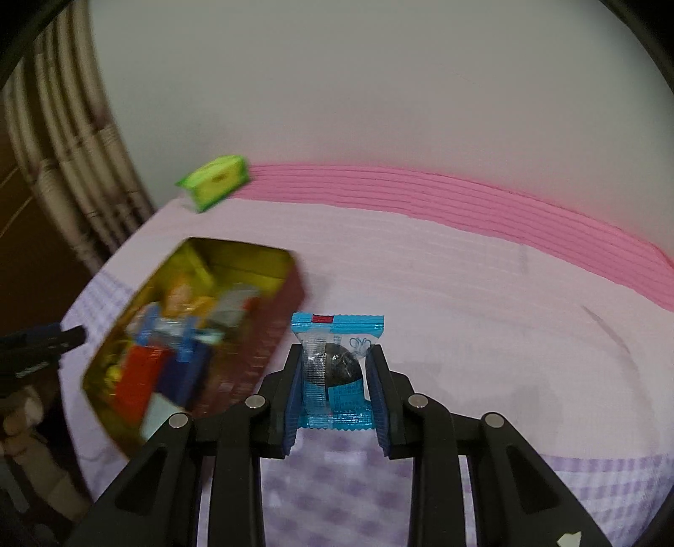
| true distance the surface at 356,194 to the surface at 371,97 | 0.17 meters |
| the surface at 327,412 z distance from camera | 0.10 meters |
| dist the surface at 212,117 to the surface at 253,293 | 0.53 meters |
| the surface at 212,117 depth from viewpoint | 0.48 meters |
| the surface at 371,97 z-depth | 0.34 meters |
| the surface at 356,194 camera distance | 0.39 meters |
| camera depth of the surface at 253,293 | 0.24 meters |
